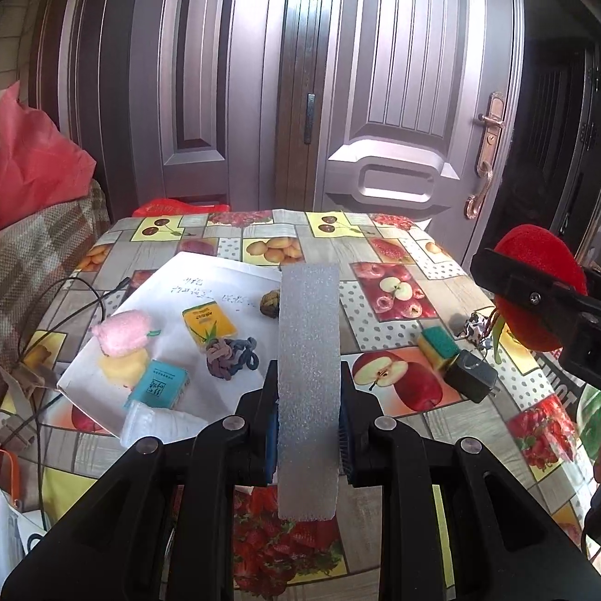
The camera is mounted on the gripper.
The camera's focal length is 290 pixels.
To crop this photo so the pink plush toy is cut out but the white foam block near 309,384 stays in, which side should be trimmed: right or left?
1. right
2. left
2
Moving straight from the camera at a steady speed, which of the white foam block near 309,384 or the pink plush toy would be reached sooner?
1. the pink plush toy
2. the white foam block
2
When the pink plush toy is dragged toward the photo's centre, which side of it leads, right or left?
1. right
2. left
1
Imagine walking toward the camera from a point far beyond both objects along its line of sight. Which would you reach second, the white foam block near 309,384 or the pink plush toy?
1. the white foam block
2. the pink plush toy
1
